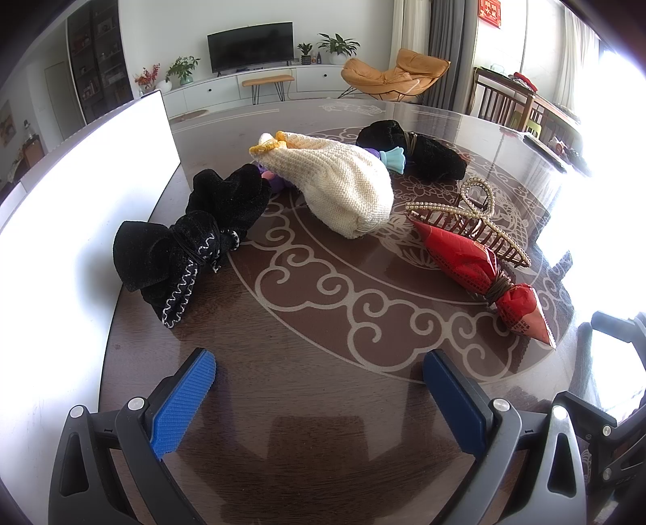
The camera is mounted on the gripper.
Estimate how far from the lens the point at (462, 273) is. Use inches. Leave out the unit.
5.1
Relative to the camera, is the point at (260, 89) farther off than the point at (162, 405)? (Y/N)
Y
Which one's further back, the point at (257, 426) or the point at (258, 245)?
point at (258, 245)
